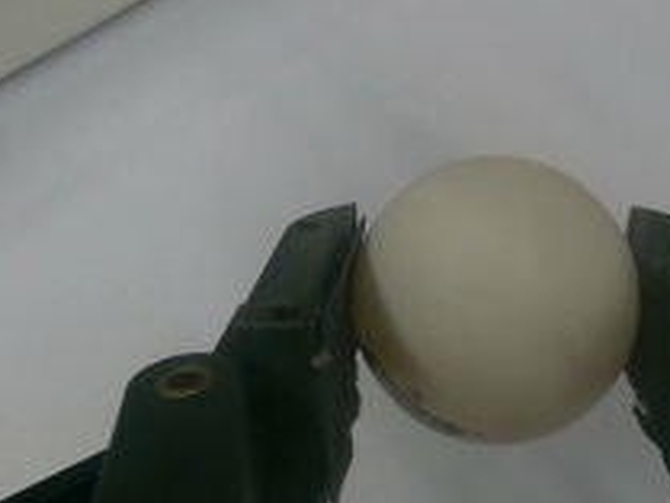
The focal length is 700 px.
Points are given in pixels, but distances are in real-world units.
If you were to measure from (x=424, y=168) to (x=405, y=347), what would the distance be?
17.1cm

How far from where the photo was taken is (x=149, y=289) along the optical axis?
23.9 cm

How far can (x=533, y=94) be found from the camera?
0.26m

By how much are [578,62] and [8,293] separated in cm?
22.4

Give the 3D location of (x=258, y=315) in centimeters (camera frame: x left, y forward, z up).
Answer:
(0.8, 8.1, -0.7)

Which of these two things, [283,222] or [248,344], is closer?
[248,344]

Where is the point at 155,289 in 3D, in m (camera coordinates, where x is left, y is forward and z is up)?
(0.058, 0.239, -0.012)

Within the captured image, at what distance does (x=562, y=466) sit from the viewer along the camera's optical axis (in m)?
0.21

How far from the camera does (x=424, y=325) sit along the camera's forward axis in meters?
0.09

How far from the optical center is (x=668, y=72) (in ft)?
0.87

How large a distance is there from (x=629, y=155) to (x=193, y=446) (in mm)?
229

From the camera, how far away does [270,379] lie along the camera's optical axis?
0.08 meters

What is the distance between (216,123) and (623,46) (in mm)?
165

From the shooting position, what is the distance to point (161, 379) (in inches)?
2.97

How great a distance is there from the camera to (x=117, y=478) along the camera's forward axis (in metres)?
0.06

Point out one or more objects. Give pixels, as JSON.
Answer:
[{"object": "ball", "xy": [492, 296]}]

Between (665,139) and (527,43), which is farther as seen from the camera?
(527,43)

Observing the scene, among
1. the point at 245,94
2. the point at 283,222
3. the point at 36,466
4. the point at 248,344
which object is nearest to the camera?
the point at 248,344
